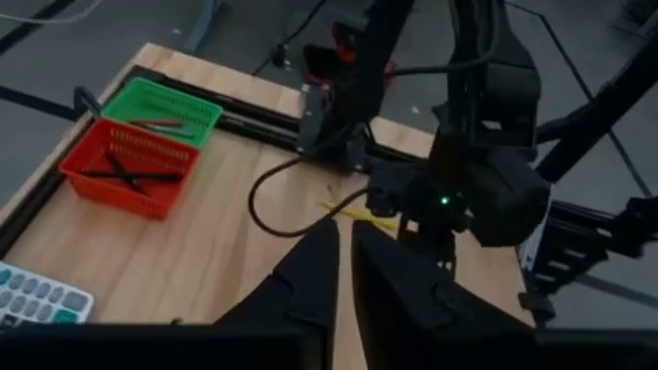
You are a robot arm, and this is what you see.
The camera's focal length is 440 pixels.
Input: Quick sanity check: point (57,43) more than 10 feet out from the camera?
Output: No.
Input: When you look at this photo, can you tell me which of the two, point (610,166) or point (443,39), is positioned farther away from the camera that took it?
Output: Point (443,39).
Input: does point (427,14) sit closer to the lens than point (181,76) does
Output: No.
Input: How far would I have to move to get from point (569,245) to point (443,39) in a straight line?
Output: 9.8 feet.
